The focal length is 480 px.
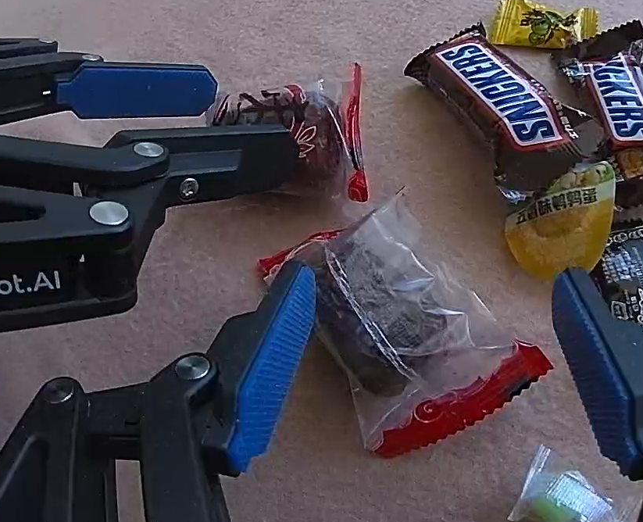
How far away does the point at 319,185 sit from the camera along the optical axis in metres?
0.161

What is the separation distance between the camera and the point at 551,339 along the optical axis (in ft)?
0.443

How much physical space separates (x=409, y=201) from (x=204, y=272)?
77 mm

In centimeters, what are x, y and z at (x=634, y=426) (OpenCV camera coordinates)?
(4.7, 3.0, 6.3)

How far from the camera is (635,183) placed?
130mm

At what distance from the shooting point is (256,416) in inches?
3.16

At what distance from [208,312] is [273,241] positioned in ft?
0.111

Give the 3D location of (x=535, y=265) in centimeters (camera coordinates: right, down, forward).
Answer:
(6.6, 0.3, 14.1)

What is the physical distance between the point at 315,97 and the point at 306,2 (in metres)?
0.096

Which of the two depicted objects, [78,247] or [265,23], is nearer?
[78,247]

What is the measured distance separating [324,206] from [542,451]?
0.108m

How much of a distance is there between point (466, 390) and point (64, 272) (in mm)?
98

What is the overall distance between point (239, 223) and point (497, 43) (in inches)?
5.15

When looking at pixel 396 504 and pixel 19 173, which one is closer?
pixel 19 173

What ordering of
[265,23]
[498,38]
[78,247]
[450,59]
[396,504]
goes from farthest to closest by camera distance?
1. [265,23]
2. [498,38]
3. [450,59]
4. [396,504]
5. [78,247]

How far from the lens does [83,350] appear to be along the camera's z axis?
0.165 meters

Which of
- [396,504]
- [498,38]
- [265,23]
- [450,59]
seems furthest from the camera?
[265,23]

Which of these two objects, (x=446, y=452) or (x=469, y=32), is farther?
(x=469, y=32)

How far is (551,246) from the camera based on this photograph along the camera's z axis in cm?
13.6

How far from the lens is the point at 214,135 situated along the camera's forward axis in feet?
0.385

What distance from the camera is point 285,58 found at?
200 mm

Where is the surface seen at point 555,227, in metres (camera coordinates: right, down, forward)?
(0.071, -0.009, 0.135)

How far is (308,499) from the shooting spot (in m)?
0.133
